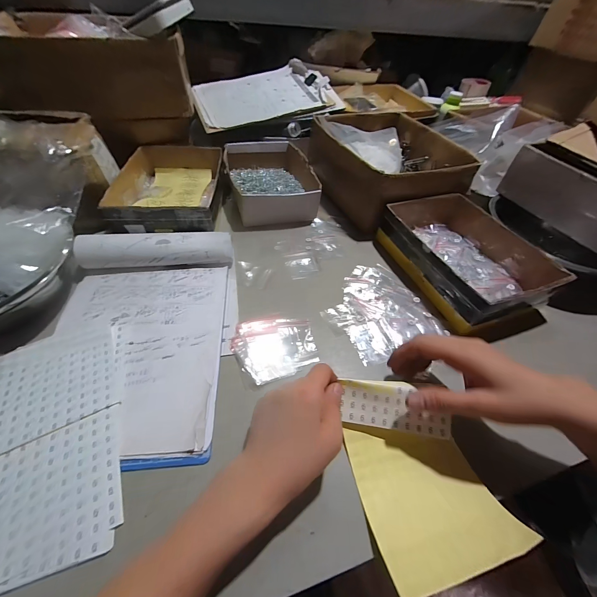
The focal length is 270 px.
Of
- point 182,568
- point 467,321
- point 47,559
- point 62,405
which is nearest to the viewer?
point 182,568

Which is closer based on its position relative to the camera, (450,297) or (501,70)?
(450,297)

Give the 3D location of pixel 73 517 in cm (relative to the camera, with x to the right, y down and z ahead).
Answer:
(-19.4, 19.0, 23.3)

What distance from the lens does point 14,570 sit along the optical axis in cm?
21.1

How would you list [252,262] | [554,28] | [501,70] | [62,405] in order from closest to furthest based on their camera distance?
1. [62,405]
2. [252,262]
3. [554,28]
4. [501,70]

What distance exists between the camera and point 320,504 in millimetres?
257

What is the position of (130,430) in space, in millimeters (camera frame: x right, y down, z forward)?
(-174, 137, 279)

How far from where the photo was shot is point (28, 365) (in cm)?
30.7

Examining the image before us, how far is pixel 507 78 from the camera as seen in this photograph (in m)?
1.18

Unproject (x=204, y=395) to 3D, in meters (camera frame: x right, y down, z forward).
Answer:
(-0.107, 0.110, 0.306)

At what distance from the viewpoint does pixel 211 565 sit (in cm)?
18.4

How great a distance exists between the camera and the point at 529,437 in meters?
0.33

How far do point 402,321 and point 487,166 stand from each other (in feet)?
1.59

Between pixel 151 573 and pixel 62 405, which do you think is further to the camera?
pixel 62 405

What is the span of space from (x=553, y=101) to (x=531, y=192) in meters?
0.66

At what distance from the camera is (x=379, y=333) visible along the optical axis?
1.270 ft

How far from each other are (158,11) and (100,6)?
0.992 ft

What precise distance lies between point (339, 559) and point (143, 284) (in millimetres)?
397

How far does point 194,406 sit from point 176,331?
0.349ft

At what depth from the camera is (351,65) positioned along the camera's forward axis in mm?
857

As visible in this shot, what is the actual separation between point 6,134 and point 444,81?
160.3 centimetres

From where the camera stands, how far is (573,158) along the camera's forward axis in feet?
1.53

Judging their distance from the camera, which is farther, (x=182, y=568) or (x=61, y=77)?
(x=61, y=77)
